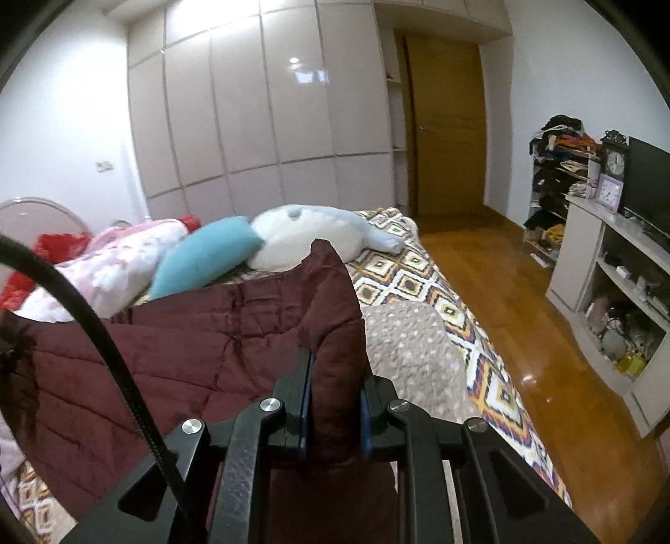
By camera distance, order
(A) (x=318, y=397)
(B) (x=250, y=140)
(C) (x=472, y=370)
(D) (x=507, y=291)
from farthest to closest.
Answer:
(B) (x=250, y=140), (D) (x=507, y=291), (C) (x=472, y=370), (A) (x=318, y=397)

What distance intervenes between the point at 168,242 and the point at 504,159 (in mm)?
2915

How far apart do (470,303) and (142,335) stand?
5.110 ft

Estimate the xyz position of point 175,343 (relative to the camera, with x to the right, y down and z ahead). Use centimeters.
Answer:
(-17.5, 6.2, 24.8)

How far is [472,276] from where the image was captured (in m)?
1.605

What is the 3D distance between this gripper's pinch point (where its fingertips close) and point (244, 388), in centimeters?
12.1

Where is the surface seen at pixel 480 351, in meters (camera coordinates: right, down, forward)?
(0.304, 0.128, 0.451)

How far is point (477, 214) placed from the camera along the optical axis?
2612 millimetres

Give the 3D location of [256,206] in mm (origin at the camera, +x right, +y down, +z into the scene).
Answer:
(-587, -649, 1907)

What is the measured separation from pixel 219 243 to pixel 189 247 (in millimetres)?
115

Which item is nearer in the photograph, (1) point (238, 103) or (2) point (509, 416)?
(2) point (509, 416)

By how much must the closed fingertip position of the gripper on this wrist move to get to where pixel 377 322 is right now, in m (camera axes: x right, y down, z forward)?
(0.100, 0.038, 0.428)

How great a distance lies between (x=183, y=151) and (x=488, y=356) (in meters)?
2.251

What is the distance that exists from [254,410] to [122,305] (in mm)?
968

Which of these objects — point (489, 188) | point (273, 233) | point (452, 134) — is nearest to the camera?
point (273, 233)

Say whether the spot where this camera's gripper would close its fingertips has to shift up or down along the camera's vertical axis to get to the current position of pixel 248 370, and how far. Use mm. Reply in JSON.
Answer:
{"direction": "down", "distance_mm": 39}

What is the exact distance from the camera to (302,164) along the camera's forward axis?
1742mm

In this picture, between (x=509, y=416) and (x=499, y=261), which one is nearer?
(x=509, y=416)

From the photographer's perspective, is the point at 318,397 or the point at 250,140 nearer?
the point at 318,397

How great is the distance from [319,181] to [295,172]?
198mm

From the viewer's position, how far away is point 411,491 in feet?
0.147

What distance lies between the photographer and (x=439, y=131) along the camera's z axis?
6.795ft

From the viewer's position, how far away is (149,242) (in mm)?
882

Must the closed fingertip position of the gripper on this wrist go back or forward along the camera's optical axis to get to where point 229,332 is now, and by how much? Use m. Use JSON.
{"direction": "forward", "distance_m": 0.125}

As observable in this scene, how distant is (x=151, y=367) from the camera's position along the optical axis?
0.750 feet

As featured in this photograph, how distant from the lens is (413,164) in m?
2.292

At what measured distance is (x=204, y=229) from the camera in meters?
0.785
